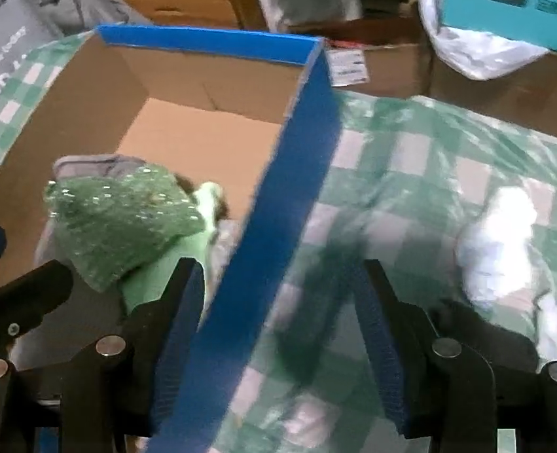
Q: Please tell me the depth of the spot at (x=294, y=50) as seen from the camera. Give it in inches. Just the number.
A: 9.7
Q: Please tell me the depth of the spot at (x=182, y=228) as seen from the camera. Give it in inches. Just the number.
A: 11.5
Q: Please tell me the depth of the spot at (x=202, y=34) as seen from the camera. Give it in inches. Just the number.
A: 10.5
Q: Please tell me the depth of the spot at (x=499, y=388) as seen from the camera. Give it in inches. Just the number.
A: 2.8
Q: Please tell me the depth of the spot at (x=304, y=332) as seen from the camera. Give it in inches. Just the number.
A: 10.8
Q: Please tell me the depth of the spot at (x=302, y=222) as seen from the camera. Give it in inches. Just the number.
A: 11.8
